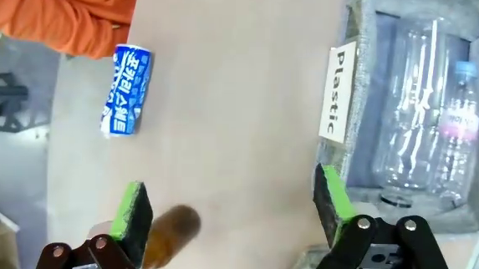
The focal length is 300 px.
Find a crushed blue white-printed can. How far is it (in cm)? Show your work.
Location: (133, 61)
Edges: (118, 134), (135, 46)
Span in pixels = √((135 − 118)² + (134 − 46)²) = 90 px
True span ≈ 12.3 cm
Depth = focal length × true span ÷ span in pixels = 300 × 12.3 ÷ 90 = 41.0 cm
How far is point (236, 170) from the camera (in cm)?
39.9
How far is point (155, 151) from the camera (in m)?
0.434
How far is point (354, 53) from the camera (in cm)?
28.7
